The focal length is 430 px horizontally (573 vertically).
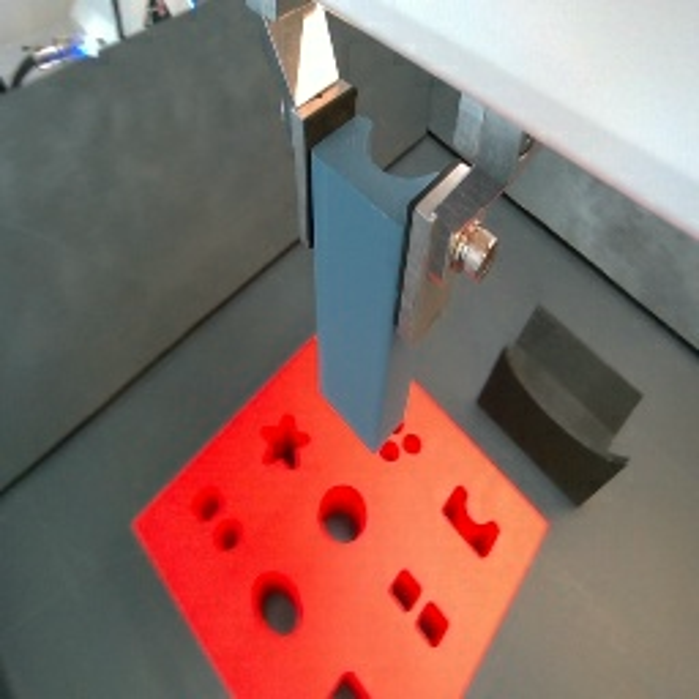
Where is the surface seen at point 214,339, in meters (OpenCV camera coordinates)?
(-0.132, -0.010, 0.445)

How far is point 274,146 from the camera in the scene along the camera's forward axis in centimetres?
47.7

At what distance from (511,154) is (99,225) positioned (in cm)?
39.3

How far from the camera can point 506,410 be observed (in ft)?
1.347

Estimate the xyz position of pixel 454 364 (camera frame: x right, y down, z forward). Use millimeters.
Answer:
(121, 10, 456)

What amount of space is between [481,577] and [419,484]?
68 mm

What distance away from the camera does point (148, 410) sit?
0.406 metres

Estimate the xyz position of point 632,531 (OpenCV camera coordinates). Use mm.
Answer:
(268, 123, 390)

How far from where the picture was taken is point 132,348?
409 millimetres

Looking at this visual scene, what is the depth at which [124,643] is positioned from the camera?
0.322 metres

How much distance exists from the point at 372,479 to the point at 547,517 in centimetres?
17.5

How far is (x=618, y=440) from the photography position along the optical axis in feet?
1.408

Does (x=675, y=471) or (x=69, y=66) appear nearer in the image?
(x=69, y=66)

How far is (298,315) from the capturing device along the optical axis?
0.467 meters

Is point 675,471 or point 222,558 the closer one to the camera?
point 222,558

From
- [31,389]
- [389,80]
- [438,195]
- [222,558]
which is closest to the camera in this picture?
[438,195]

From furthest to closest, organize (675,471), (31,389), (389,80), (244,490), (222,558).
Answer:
(389,80)
(675,471)
(31,389)
(244,490)
(222,558)

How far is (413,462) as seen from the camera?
0.350 metres

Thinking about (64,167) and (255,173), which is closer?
(64,167)

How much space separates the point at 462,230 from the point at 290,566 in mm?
255

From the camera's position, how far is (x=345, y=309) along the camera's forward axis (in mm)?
156

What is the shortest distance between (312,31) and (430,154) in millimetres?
522

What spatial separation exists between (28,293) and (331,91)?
1.129 feet
